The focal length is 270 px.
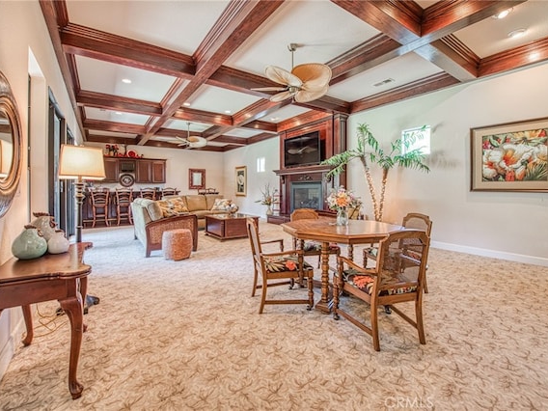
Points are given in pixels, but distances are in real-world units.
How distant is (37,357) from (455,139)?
248 inches

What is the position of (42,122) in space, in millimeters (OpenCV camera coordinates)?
(-2420, -874, 2763)

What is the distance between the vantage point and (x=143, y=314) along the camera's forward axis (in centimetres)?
253

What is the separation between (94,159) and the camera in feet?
9.25

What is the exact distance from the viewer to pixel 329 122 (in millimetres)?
6988

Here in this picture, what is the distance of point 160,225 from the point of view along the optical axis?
15.5ft

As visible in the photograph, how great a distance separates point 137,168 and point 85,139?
1882 mm

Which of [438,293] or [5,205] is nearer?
[5,205]

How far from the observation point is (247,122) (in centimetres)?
730

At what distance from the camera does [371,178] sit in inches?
247

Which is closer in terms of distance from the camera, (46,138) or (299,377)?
(299,377)

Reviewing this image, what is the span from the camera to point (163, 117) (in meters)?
6.66

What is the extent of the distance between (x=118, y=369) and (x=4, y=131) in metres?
1.70

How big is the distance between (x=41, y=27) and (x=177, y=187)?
859cm

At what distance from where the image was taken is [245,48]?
3927 mm

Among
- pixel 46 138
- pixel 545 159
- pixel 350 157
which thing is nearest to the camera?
pixel 46 138

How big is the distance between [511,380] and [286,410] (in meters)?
1.44

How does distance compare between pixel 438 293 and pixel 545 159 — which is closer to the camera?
pixel 438 293

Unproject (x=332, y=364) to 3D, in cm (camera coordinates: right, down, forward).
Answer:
(39, 107, 184)

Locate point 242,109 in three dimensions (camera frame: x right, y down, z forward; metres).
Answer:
(-0.82, -2.49, 6.97)

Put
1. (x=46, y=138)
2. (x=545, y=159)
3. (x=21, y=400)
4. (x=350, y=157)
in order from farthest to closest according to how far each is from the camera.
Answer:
(x=350, y=157) → (x=545, y=159) → (x=46, y=138) → (x=21, y=400)

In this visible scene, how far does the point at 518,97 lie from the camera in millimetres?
4300

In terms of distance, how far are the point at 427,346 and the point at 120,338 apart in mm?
2379
